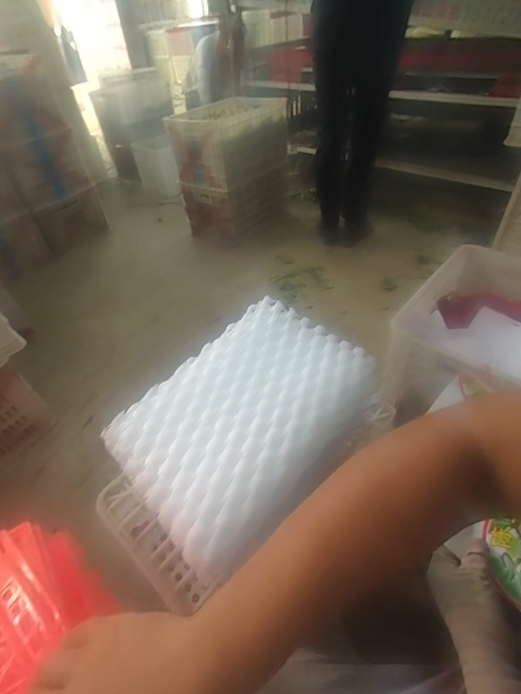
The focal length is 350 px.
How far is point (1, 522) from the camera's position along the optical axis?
1092mm

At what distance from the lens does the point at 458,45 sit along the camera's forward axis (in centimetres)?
125.2

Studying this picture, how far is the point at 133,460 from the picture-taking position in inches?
18.94

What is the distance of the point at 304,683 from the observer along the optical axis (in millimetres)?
308

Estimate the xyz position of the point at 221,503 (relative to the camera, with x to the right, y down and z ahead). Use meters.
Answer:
(-0.047, 0.187, 0.415)

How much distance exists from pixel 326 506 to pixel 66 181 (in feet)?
8.18

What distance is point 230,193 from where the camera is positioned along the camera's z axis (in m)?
1.86

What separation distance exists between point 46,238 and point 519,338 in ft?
7.89

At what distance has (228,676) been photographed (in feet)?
0.63

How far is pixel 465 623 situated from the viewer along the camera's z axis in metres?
0.35

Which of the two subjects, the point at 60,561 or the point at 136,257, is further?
the point at 136,257

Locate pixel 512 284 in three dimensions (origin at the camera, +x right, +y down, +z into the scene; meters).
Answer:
(0.767, -0.191, 1.058)

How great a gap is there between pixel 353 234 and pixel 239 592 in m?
1.93

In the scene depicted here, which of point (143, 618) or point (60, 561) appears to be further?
point (60, 561)

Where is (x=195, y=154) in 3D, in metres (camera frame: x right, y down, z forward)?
(-0.339, -1.004, 1.808)

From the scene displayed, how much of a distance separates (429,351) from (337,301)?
26.70 inches

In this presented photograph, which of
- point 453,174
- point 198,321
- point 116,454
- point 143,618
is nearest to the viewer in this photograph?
point 143,618

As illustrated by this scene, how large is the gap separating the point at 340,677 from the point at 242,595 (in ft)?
0.70

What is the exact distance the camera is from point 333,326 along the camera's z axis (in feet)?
4.65

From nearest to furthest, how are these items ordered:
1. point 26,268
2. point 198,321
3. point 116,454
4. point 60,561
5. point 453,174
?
point 60,561 → point 116,454 → point 198,321 → point 453,174 → point 26,268

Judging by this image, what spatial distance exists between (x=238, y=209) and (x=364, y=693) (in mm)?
1986

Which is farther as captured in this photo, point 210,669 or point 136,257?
point 136,257

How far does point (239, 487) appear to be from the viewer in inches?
16.83
